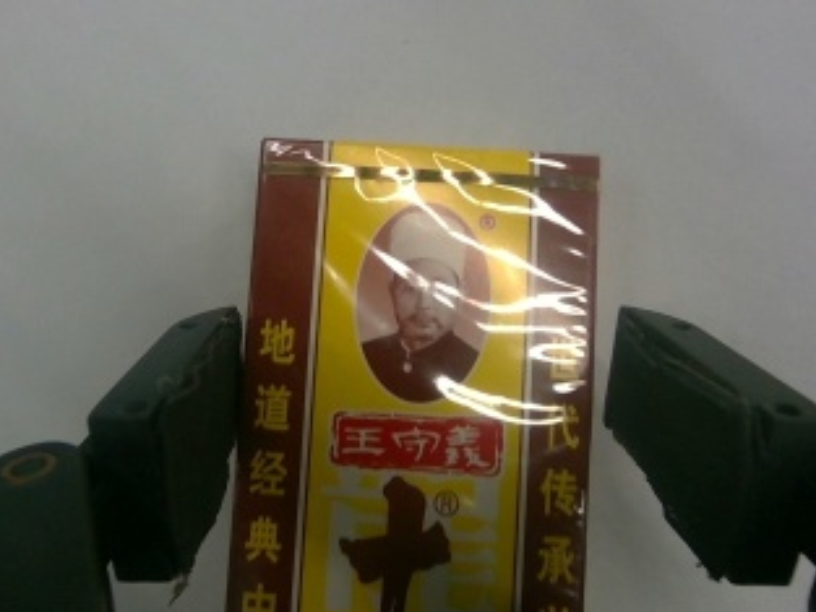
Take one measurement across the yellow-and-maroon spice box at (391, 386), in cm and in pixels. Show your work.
Real span ≈ 5.2 cm
Opposite edges: (246, 381), (590, 394)
Span in the image = √((590 − 246)² + (394 − 381)²) = 344 px
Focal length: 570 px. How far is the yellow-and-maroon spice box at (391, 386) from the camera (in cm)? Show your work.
Depth = focal length × real span ÷ span in the image = 570 × 5.2 ÷ 344 = 8.6 cm
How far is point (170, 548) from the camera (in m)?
0.066
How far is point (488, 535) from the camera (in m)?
0.094
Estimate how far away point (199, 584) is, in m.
0.119
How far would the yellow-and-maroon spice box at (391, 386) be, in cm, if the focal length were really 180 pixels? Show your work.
Depth = focal length × real span ÷ span in the image = 180 × 5.2 ÷ 344 = 2.7 cm
